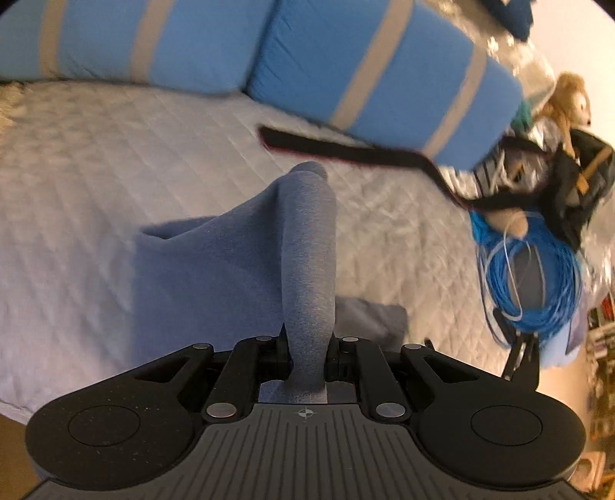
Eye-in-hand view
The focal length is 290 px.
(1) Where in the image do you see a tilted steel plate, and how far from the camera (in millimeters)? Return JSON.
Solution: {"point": null, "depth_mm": null}
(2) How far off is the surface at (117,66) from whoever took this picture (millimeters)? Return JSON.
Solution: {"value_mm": 328}
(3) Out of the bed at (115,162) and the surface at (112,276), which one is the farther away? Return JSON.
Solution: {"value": "bed at (115,162)"}
